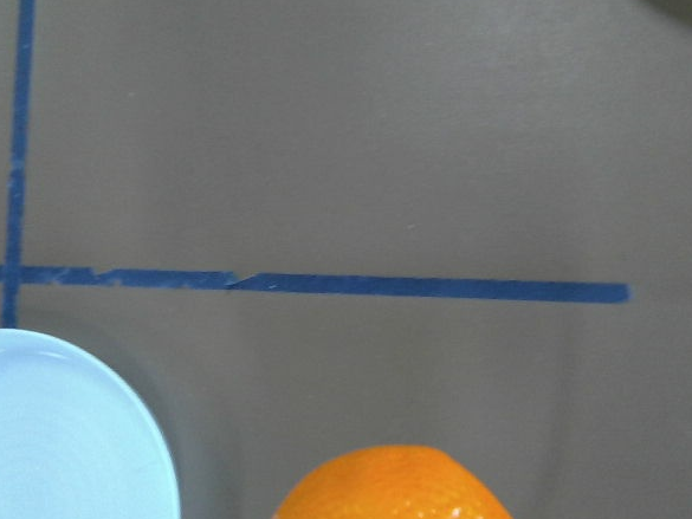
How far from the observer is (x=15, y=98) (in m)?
0.311

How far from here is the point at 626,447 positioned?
0.860 feet

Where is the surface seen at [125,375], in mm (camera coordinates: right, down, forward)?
(-117, 62, 293)

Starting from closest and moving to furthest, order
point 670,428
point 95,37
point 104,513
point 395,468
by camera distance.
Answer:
point 395,468, point 670,428, point 104,513, point 95,37

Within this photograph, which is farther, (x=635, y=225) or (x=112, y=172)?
(x=112, y=172)

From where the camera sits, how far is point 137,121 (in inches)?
11.88

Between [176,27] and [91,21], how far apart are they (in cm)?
5.1

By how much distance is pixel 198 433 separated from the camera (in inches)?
11.25

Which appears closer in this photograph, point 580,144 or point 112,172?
point 580,144

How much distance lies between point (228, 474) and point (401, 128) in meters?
0.201

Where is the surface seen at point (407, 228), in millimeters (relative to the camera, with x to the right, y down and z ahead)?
(32, -16, 281)

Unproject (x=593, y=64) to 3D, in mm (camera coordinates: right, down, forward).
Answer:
(125, -99, 276)

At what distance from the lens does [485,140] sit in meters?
0.280

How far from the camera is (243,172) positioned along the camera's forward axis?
29.3 centimetres

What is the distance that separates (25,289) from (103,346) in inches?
2.21

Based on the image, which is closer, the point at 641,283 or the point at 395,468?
the point at 395,468

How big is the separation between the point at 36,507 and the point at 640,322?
0.325 meters

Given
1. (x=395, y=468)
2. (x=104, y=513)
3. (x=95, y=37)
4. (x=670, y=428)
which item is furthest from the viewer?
(x=95, y=37)

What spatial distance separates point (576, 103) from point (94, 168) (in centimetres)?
25.9

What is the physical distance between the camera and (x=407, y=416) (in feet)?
0.902

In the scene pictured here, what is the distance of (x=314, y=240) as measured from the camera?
286 mm

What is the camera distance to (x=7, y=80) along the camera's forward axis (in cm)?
31.2

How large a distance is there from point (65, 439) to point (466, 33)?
0.985ft
